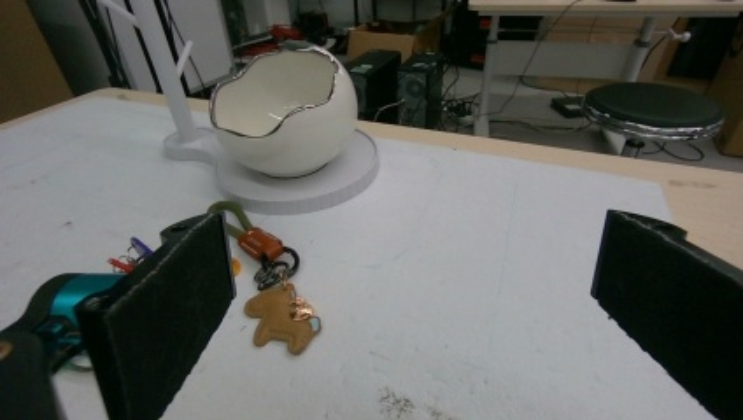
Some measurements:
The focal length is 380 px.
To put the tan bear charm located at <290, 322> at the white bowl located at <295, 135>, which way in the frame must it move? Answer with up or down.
up
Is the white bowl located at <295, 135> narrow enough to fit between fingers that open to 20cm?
yes
